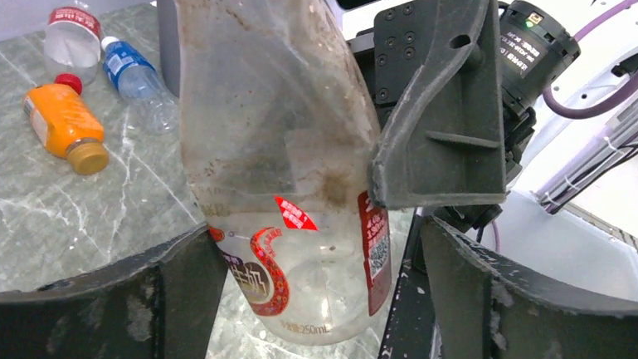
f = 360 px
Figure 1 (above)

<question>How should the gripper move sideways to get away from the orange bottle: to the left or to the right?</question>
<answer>right</answer>
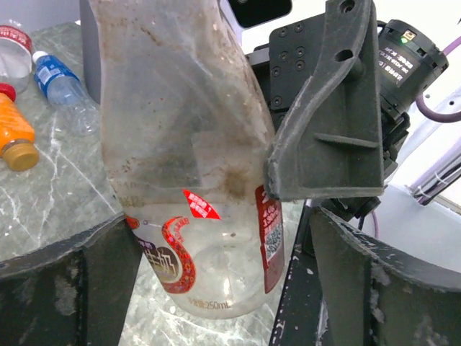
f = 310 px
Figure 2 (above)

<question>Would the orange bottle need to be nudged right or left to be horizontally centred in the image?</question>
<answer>right</answer>
